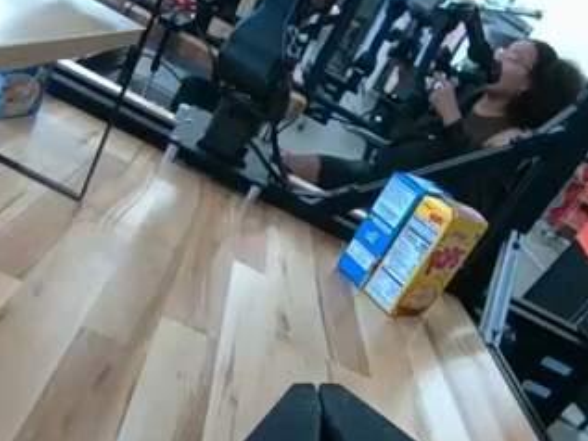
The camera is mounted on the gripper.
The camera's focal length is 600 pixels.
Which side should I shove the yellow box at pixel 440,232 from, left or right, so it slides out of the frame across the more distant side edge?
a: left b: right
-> b
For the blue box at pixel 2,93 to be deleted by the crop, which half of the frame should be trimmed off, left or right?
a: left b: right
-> a
